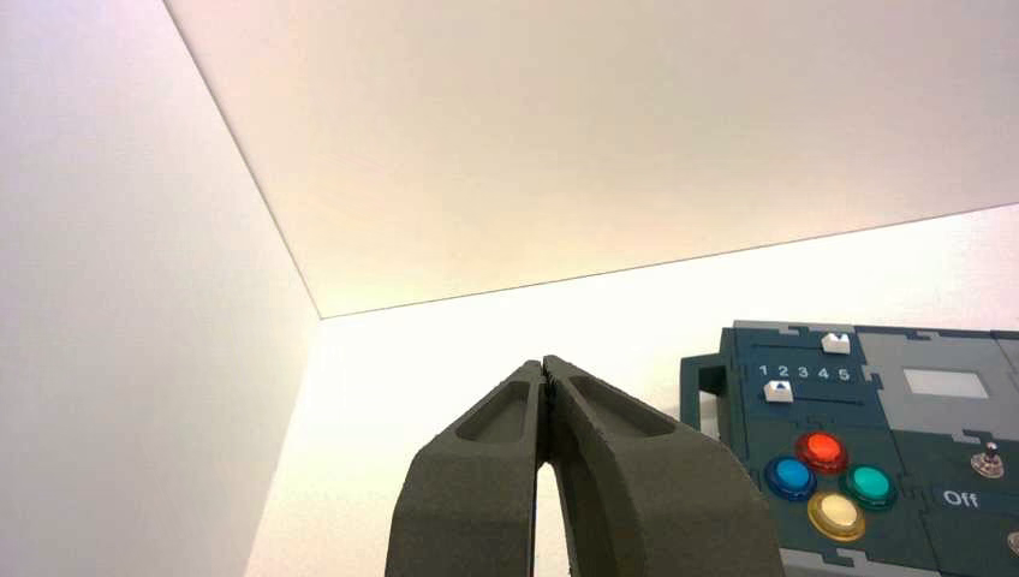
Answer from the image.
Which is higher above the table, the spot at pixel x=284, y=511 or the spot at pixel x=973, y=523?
the spot at pixel x=973, y=523
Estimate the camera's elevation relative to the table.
17.7 in
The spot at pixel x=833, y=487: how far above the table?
3.4 in
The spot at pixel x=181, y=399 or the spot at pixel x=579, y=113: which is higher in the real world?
the spot at pixel x=579, y=113
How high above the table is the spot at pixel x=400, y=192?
6.1 in
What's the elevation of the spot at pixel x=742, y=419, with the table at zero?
3.4 in
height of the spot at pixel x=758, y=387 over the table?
3.3 in
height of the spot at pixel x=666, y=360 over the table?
0.0 in
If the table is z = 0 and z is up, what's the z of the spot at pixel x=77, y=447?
7.9 in
